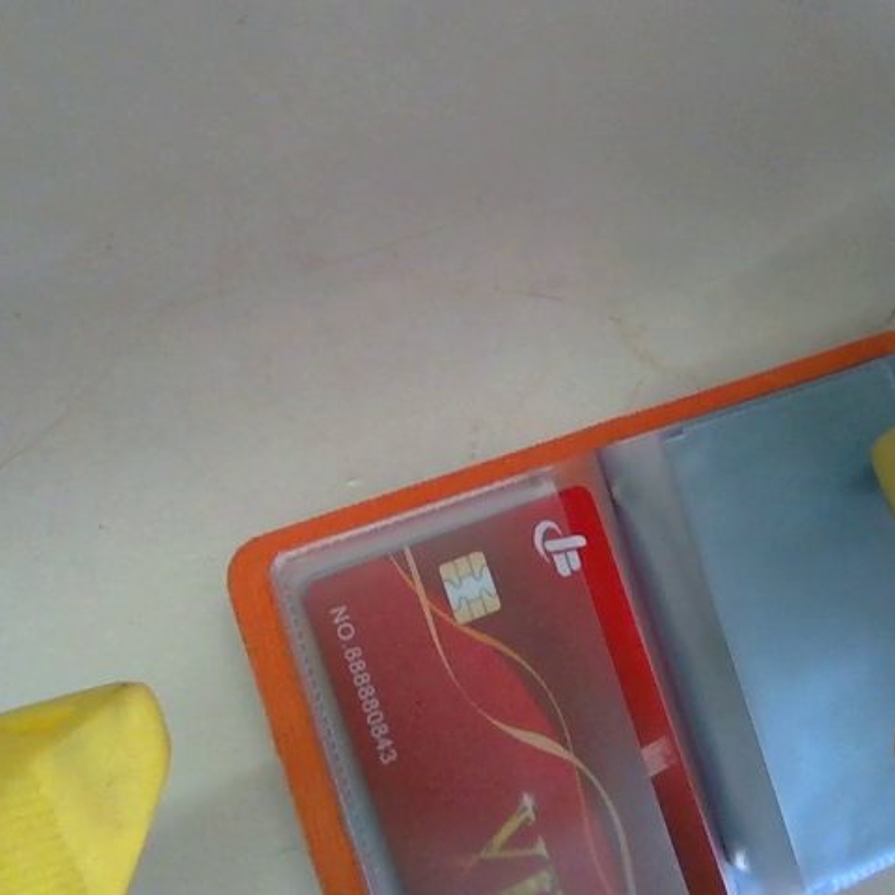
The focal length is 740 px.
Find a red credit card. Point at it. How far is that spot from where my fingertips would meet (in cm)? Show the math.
Where the fingertips would meet: at (529, 719), depth ≈ 9.4 cm
Red credit card: at (465, 647), depth ≈ 12.6 cm
Ahead = object depth - fingertip depth = 12.6 - 9.4 = 3.2 cm
Right of the fingertips ≈ -1.1 cm
Down from the fingertips ≈ 0.0 cm
Total distance = sqrt(ahead^2 + right^2 + down^2) = sqrt(3.2^2 + (-1.1)^2 + 0.0^2) = 3.4 cm
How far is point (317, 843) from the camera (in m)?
0.13
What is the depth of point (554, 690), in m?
0.13
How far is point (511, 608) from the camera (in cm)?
12.9
